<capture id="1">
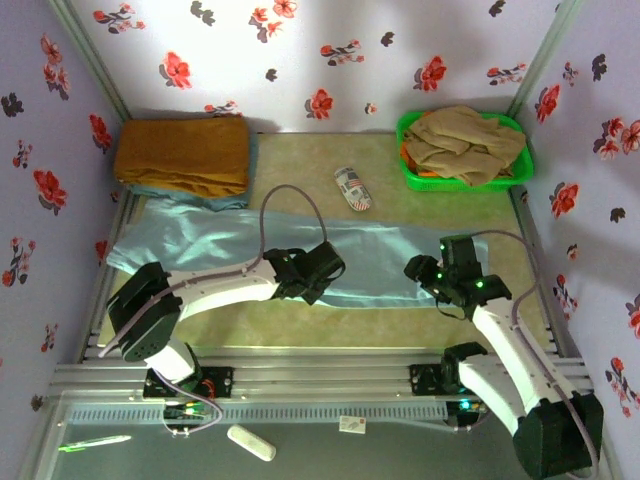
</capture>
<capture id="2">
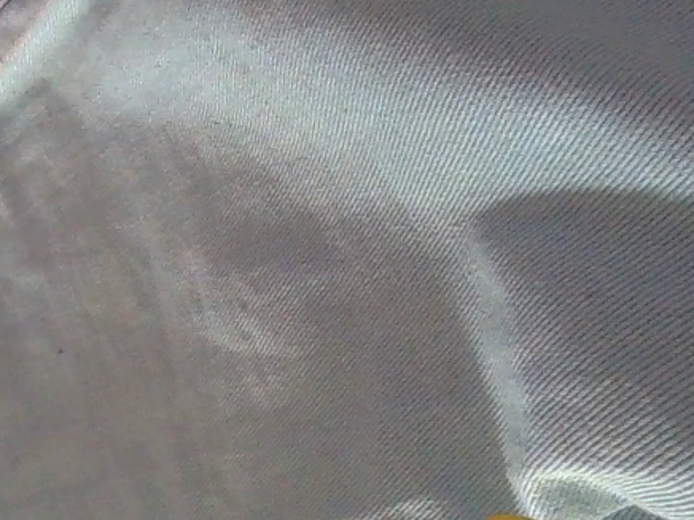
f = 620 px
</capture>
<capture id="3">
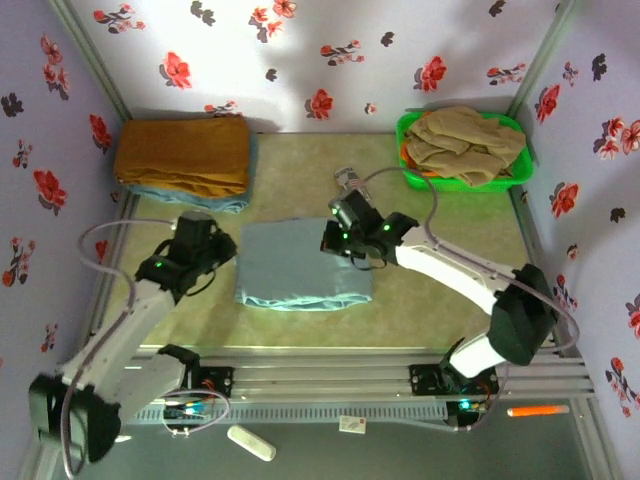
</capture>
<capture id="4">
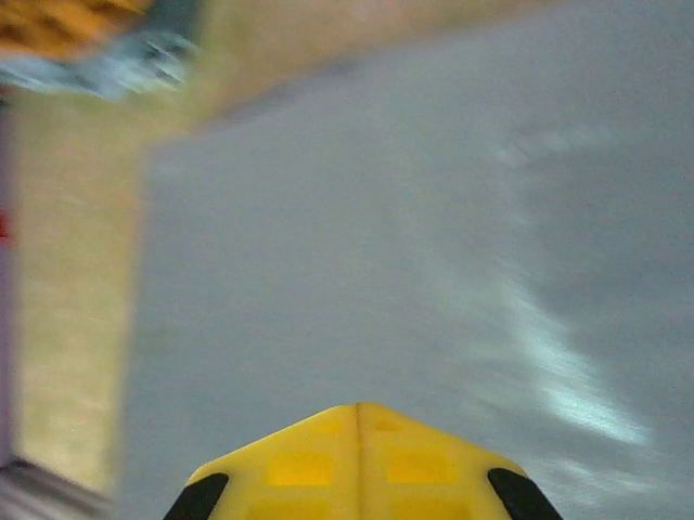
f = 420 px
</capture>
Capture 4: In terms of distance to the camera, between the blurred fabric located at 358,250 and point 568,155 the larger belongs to the blurred fabric located at 358,250.
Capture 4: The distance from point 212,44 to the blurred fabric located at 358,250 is 20.6cm.
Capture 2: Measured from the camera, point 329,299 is 18.0cm away.
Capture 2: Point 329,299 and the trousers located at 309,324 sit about 1.0cm from each other.
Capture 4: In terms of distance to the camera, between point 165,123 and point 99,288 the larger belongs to point 99,288.
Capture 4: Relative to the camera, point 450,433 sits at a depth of 23.6cm.
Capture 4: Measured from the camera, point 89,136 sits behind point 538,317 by 20.0cm.
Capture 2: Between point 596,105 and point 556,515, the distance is 9.4cm.
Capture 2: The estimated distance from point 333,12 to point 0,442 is 21.2cm.
